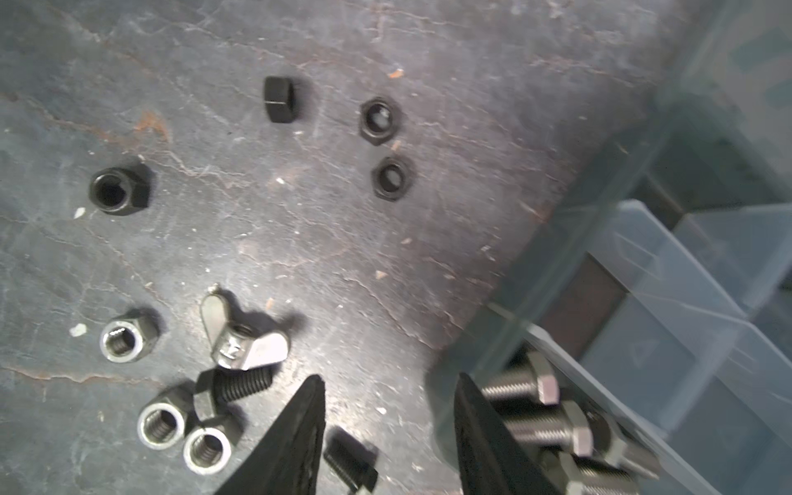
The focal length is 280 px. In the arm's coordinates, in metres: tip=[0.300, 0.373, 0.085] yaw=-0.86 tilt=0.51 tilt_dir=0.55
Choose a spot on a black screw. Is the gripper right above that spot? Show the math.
Black screw: at (359, 475)
Going straight down, the gripper lands at: (376, 331)
Error right in the image: about -0.010 m
Error up in the image: about -0.071 m
Image right, in the arm's axes = (cos(yaw), sin(yaw)) = (cos(-0.86), sin(-0.86)) = (0.652, -0.758)
Image up, in the arm's axes = (-sin(yaw), cos(yaw)) = (0.758, 0.652)
Move = error right * image right + error up * image up = -0.010 * (0.652, -0.758) + (-0.071) * (0.758, 0.652) = (-0.060, -0.039) m
Target = tip + move = (0.300, 0.373) + (-0.060, -0.039) = (0.240, 0.334) m
Length of the move = sqrt((-0.060)^2 + (-0.039)^2) = 0.072 m
Lined up (within 0.02 m)? 0.072 >= 0.02, so no
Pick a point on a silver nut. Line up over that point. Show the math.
Silver nut: at (166, 415)
Going straight down, the gripper lands at: (376, 331)
Error right in the image: about -0.114 m
Error up in the image: about -0.039 m
Image right, in the arm's axes = (cos(yaw), sin(yaw)) = (cos(-0.86), sin(-0.86)) = (0.652, -0.758)
Image up, in the arm's axes = (-sin(yaw), cos(yaw)) = (0.758, 0.652)
Move = error right * image right + error up * image up = -0.114 * (0.652, -0.758) + (-0.039) * (0.758, 0.652) = (-0.104, 0.061) m
Target = tip + move = (0.300, 0.373) + (-0.104, 0.061) = (0.196, 0.434) m
Length of the move = sqrt((-0.104)^2 + 0.061^2) = 0.121 m
Lined up to begin with (within 0.02 m)? 0.121 >= 0.02, so no
